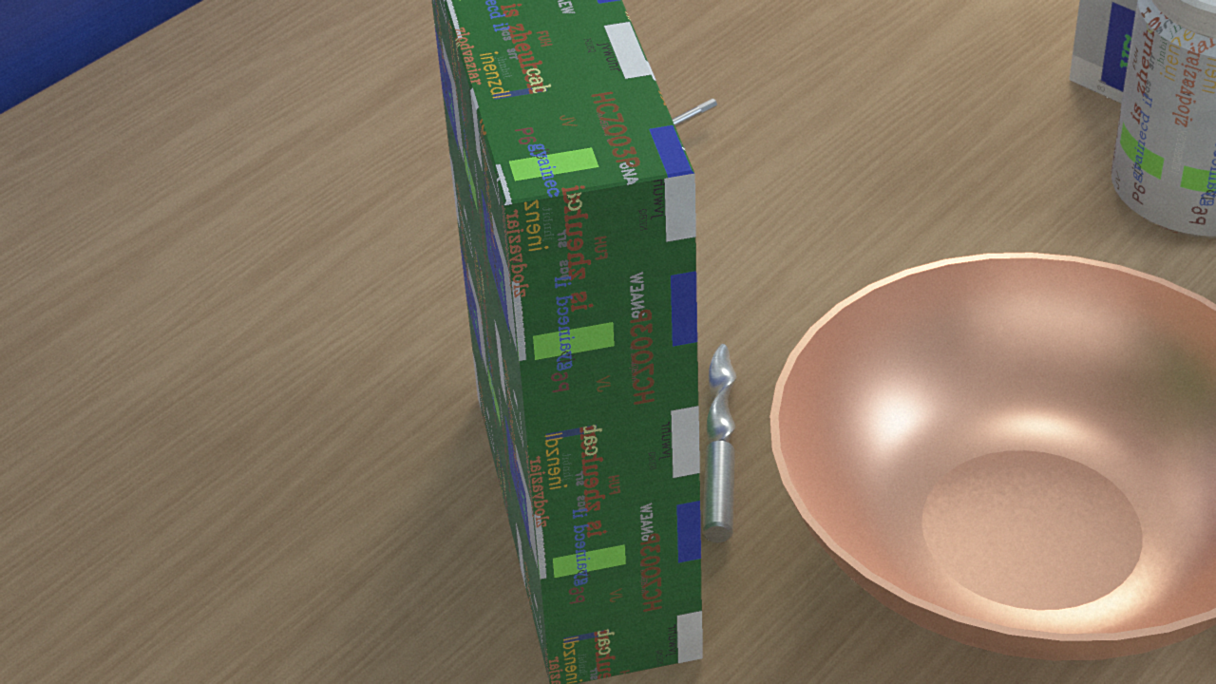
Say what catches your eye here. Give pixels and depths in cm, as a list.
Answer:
- bowl (1014,452): 78.2 cm

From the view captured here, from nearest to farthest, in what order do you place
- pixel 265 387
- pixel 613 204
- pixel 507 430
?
pixel 613 204 → pixel 507 430 → pixel 265 387

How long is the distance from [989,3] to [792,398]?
36.2 centimetres

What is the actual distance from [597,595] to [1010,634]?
0.451 feet

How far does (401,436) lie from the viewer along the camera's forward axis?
0.809 m

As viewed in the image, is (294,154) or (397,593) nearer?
(397,593)

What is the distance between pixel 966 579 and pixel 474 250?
215 mm

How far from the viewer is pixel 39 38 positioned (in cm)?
101.5

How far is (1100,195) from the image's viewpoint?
90.5 centimetres

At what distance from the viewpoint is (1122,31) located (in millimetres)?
933

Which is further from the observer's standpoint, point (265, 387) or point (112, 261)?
point (112, 261)

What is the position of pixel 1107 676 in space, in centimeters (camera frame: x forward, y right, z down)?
(70.5, 17.4, 11.7)

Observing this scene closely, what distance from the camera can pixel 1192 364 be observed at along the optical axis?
2.526 feet

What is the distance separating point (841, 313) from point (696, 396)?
15.4 cm

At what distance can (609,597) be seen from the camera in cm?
68.5

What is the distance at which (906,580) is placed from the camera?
729mm

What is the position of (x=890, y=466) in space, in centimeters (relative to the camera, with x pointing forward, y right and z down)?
(77.3, 10.8, 4.8)

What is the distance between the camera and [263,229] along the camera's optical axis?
0.912 metres
